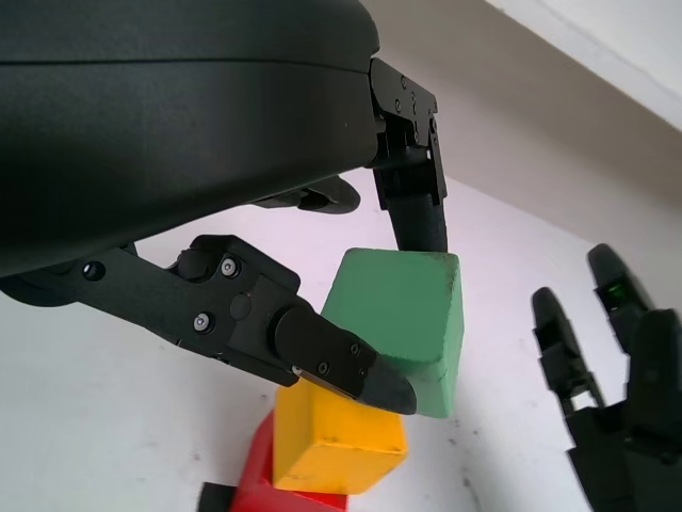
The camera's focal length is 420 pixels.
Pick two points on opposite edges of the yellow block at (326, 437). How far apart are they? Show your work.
True size ~ 5.9 cm
Endpoints: (274, 434), (405, 442)
Size in the image = sqrt((405 - 274)**2 + (442 - 434)**2) = 131 px
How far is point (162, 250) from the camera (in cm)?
30.6
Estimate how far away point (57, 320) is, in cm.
23.5
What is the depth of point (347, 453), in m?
0.166
